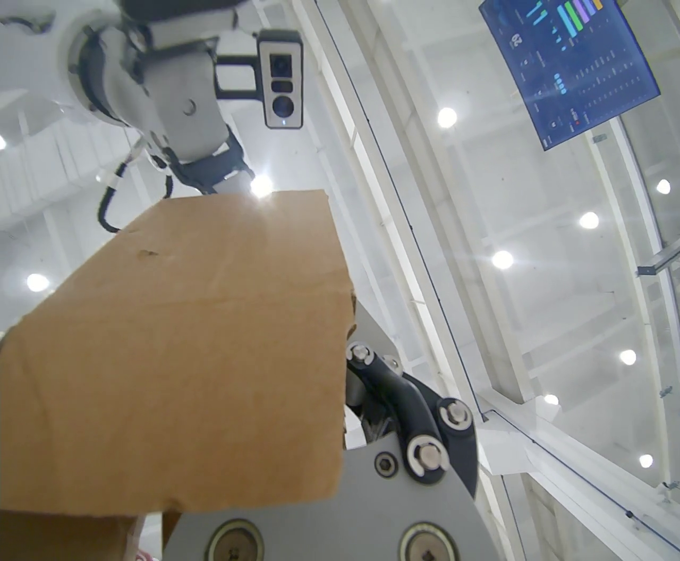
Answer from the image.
point (578, 211) vs the cardboard at (175, 346) depth delta = 3.74 meters.
farther one between point (577, 490) and point (576, 34) = Point (577, 490).
depth at point (444, 284) = 4.46 meters.
point (316, 58) range from camera = 4.31 meters.
spatial distance the cardboard at (175, 346) to point (577, 490) = 4.73 meters.
